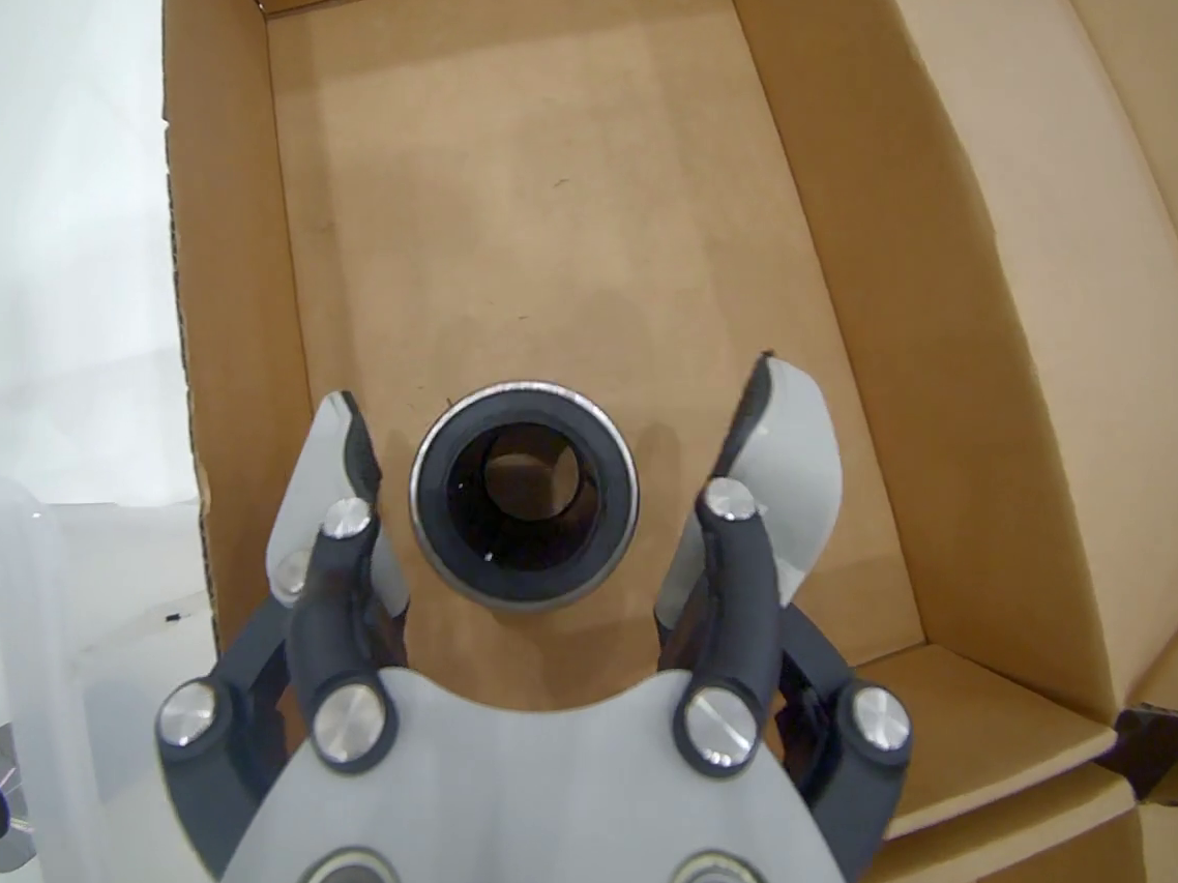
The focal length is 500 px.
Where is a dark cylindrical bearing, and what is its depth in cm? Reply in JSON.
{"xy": [521, 481], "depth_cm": 17.6}
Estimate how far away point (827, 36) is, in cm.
16.0
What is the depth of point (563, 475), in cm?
17.6
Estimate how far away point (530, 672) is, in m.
0.166
